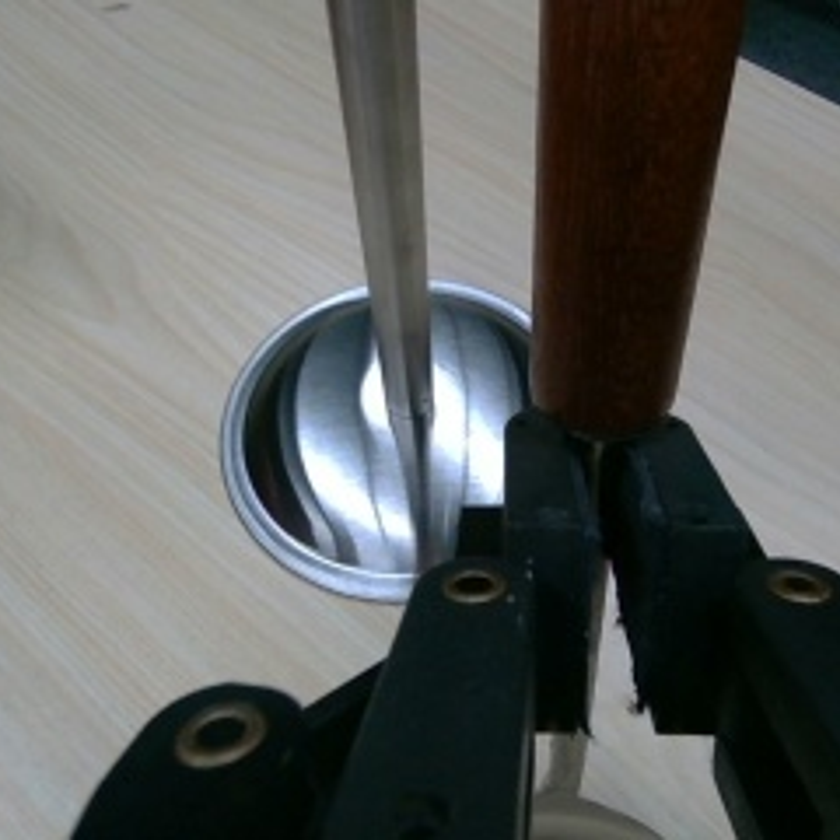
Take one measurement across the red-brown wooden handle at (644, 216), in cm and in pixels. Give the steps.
True size ≈ 1.7 cm
Endpoints: (538, 210), (705, 221)
Size in the image = √((705 - 538)² + (221 - 210)²) = 167 px
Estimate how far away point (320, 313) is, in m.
0.325
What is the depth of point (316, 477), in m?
0.285
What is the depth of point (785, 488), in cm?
30.6
